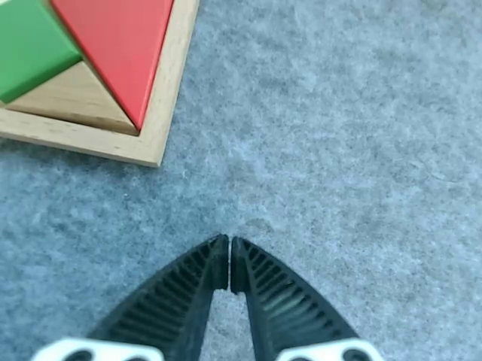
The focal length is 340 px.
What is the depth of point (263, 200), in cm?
14.6
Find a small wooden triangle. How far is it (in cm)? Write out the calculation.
Pixel: (74, 97)
Opposite edges: (72, 121), (84, 63)
Size in pixels = √((84 - 72)² + (121 - 63)²) = 59 px
Actual size ≈ 2.4 cm
Distance = focal length × actual size / size in pixels = 340 × 2.4 / 59 = 13.8 cm
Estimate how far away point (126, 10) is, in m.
0.141
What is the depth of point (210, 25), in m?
0.160
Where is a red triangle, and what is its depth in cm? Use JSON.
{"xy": [119, 33], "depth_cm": 13.9}
